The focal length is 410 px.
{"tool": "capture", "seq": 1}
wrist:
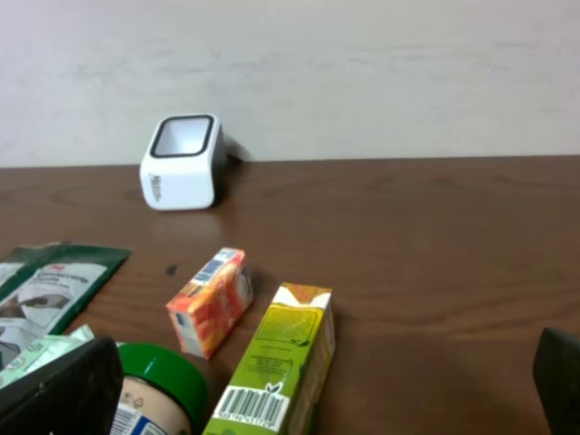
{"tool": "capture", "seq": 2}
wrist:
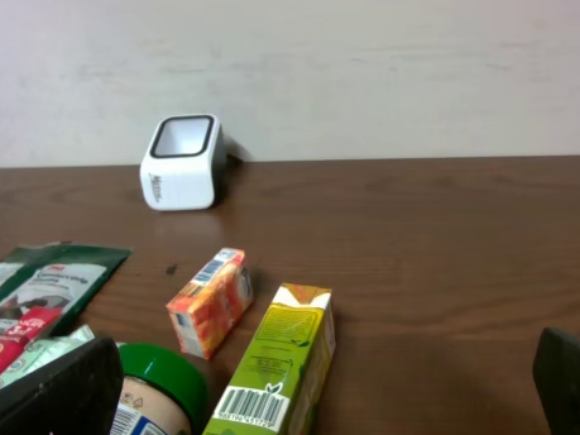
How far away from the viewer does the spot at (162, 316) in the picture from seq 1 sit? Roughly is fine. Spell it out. Thirty-six centimetres
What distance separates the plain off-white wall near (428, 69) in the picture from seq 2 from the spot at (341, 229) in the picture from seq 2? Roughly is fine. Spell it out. Twenty-five centimetres
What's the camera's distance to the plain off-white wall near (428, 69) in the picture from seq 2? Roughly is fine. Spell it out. Fifty-two centimetres
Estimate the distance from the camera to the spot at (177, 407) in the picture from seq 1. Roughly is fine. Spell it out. Twenty-two centimetres
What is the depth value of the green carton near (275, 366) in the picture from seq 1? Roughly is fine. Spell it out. Twenty-three centimetres
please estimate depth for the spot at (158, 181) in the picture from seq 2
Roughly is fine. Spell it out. Fifty centimetres
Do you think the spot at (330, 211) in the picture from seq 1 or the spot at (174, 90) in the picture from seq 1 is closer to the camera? The spot at (330, 211) in the picture from seq 1
